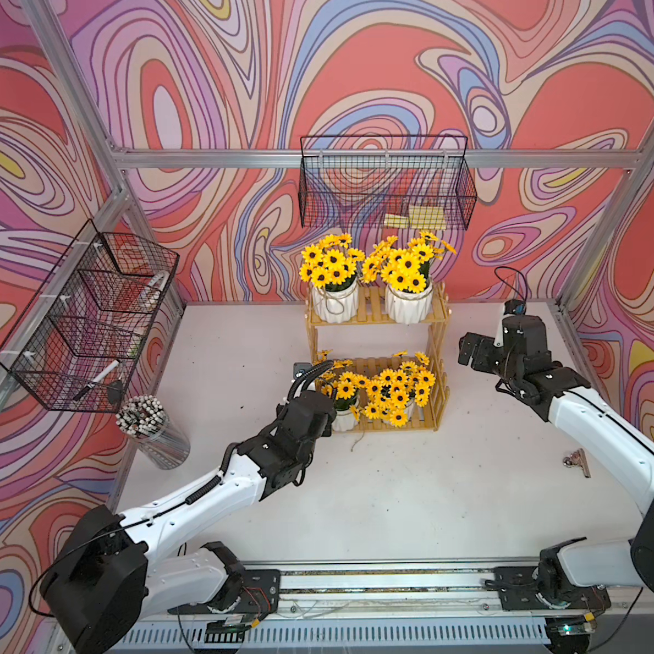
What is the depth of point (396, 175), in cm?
98.4
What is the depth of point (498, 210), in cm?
104.2
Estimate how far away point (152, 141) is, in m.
0.896
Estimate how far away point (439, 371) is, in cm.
89.2
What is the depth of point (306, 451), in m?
0.645
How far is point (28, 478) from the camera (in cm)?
69.3
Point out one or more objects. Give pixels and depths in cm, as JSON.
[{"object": "yellow sticky notes pad", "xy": [433, 218], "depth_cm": 84.7}, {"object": "clear cup of pencils", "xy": [143, 418], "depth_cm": 77.1}]
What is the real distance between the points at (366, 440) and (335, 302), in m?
0.358
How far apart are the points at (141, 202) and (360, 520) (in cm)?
91.1
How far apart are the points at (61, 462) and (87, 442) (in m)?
0.074
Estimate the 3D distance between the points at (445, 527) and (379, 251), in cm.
57.2
